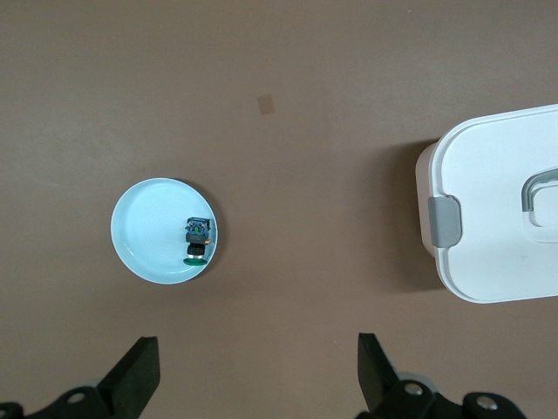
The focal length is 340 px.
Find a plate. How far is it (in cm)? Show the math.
Position in the image: (152, 213)
Edge pixels: (111, 231), (217, 231)
Apparent span = 217 - 111 = 106 px
Actual span: about 18.5 cm
Distance = focal length * actual span / apparent span = 340 * 18.5 / 106 = 59.3 cm
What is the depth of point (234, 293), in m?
0.606
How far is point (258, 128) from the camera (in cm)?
55.9
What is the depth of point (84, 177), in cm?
58.2
